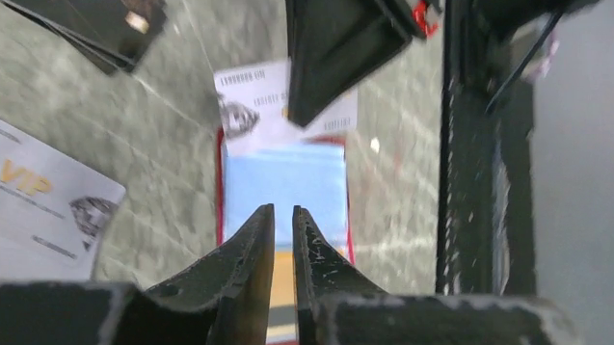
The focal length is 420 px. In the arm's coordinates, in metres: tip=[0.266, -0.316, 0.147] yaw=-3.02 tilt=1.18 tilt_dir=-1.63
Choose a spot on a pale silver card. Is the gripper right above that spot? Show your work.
Pale silver card: pixel (252, 87)
Spot straight below the gripper: (204, 242)
Error right in the image ≈ 0.007 m
Error up in the image ≈ 0.083 m
Image right, in the arm's axes = (cos(yaw), sin(yaw)) = (cos(-3.02), sin(-3.02)) = (-0.993, -0.121)
Image up, in the arm's axes = (-sin(yaw), cos(yaw)) = (0.121, -0.993)
Move = error right · image right + error up · image up = 0.007 · (-0.993, -0.121) + 0.083 · (0.121, -0.993) = (0.003, -0.083) m
Target = tip + move = (0.266, -0.316) + (0.003, -0.083) = (0.269, -0.399) m
Distance to move = √(0.003² + (-0.083)²) = 0.083 m
Lined up (within 0.02 m)? 0.083 ≥ 0.02, so no
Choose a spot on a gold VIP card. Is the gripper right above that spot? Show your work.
Gold VIP card: pixel (8, 183)
Spot straight below the gripper: (204, 242)
Error right in the image ≈ -0.113 m
Error up in the image ≈ 0.027 m
Image right, in the arm's axes = (cos(yaw), sin(yaw)) = (cos(-3.02), sin(-3.02)) = (-0.993, -0.121)
Image up, in the arm's axes = (-sin(yaw), cos(yaw)) = (0.121, -0.993)
Move = error right · image right + error up · image up = -0.113 · (-0.993, -0.121) + 0.027 · (0.121, -0.993) = (0.115, -0.013) m
Target = tip + move = (0.266, -0.316) + (0.115, -0.013) = (0.381, -0.329) m
Distance to move = √(0.115² + (-0.013)²) = 0.116 m
Lined up (within 0.02 m)? 0.116 ≥ 0.02, so no
